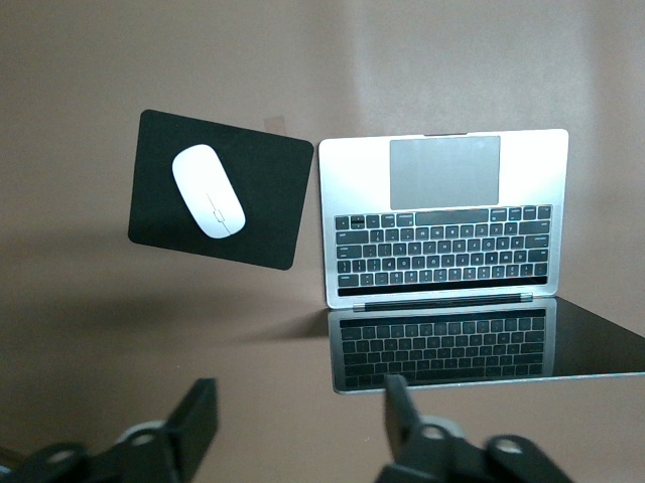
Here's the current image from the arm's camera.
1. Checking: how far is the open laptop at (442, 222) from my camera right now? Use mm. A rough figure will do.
The distance between the lens and the open laptop at (442, 222) is 485mm.
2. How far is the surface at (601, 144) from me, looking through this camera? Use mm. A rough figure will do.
The depth at the surface at (601, 144) is 477mm.
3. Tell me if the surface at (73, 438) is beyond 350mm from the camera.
Yes
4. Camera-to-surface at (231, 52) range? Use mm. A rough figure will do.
The photo places the surface at (231, 52) at a depth of 442mm.
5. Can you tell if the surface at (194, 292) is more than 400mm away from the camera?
Yes
